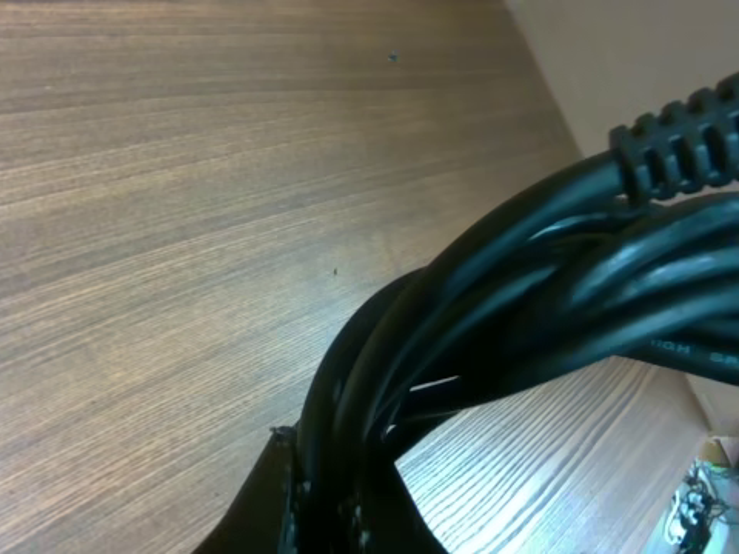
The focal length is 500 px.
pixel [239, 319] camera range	42 cm.
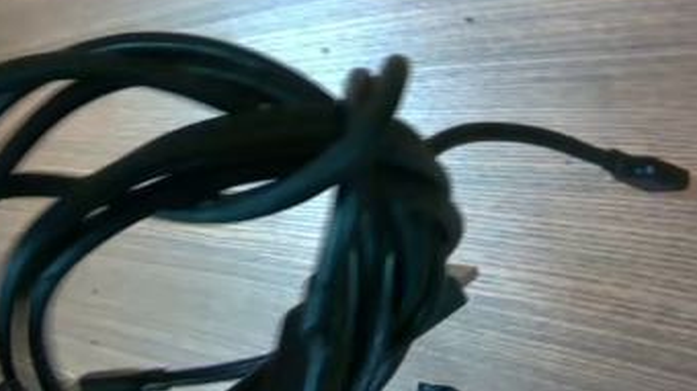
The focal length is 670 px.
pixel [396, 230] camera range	13 cm.
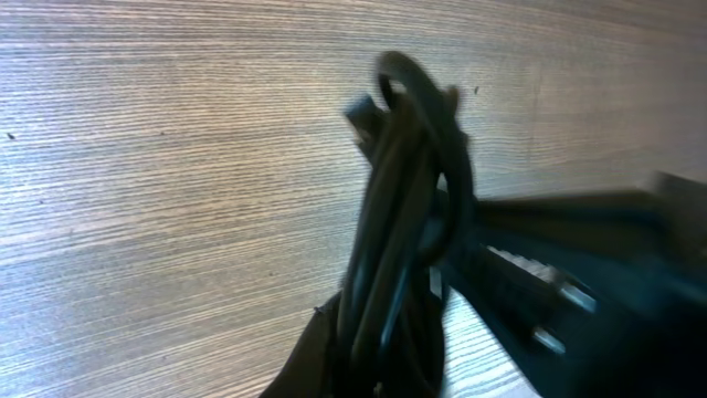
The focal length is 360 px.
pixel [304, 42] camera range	24 cm.
